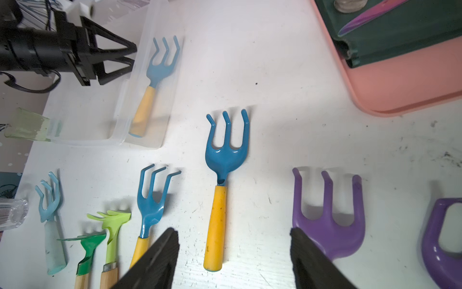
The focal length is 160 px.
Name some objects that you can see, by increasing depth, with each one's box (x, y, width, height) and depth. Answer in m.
1. purple plastic fork: [292, 168, 73, 93]; 0.176 m
2. blue fork yellow handle: [204, 185, 22, 86]; 0.213 m
3. blue fork yellow handle: [129, 86, 27, 52]; 0.251 m
4. blue fork yellow handle: [130, 237, 19, 31]; 0.259 m
5. light blue hand rake: [35, 171, 32, 104]; 0.320 m

